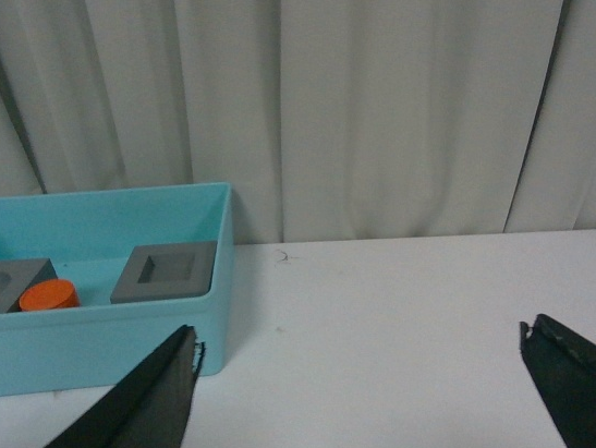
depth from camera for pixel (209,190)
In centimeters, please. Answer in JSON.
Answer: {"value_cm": 56.5}
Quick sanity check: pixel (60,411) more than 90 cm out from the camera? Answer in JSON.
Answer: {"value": false}
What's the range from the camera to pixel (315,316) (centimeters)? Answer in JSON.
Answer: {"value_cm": 49.0}
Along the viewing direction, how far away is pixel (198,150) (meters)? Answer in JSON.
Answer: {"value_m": 0.546}
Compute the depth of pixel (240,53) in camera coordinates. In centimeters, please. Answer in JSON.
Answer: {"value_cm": 48.6}
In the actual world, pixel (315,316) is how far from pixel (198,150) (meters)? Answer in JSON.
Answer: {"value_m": 0.249}
